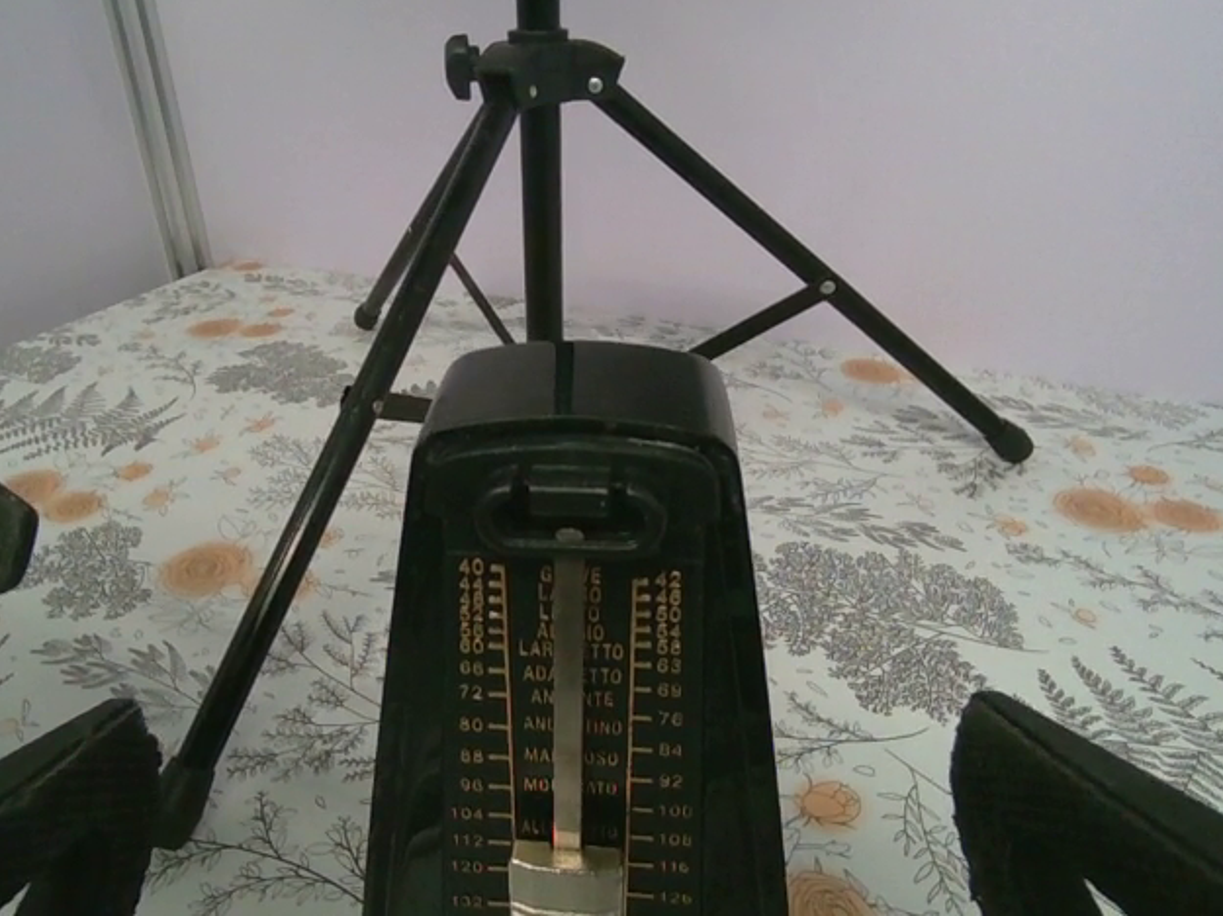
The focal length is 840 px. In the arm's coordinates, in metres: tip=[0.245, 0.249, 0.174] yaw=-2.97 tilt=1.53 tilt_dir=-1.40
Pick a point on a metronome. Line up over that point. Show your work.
Metronome: pixel (578, 779)
Going straight down, the gripper lands at: (565, 855)
Error right in the picture ≈ 0.002 m
Error up in the picture ≈ 0.005 m
Picture right, in the arm's axes = (cos(yaw), sin(yaw)) = (cos(-2.97), sin(-2.97)) = (-0.985, -0.171)
Picture up, in the arm's axes = (-sin(yaw), cos(yaw)) = (0.171, -0.985)
Move = error right × picture right + error up × picture up = 0.002 × (-0.985, -0.171) + 0.005 × (0.171, -0.985) = (-0.001, -0.005) m
Goal = tip + move = (0.245, 0.249) + (-0.001, -0.005) = (0.244, 0.244) m
Distance to move = √((-0.001)² + (-0.005)²) = 0.005 m
Lined up already (within 0.02 m)? 0.005 < 0.02, so yes
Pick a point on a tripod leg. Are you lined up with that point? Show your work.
Tripod leg: pixel (190, 770)
Going straight down, the gripper lands at: (565, 855)
Error right in the picture ≈ -0.124 m
Error up in the picture ≈ 0.118 m
Picture right, in the arm's axes = (cos(yaw), sin(yaw)) = (cos(-2.97), sin(-2.97)) = (-0.985, -0.171)
Picture up, in the arm's axes = (-sin(yaw), cos(yaw)) = (0.171, -0.985)
Move = error right × picture right + error up × picture up = -0.124 × (-0.985, -0.171) + 0.118 × (0.171, -0.985) = (0.142, -0.095) m
Goal = tip + move = (0.245, 0.249) + (0.142, -0.095) = (0.387, 0.154) m
Distance to move = √(0.142² + (-0.095)²) = 0.171 m
Lined up (within 0.02 m)? 0.171 ≥ 0.02, so no
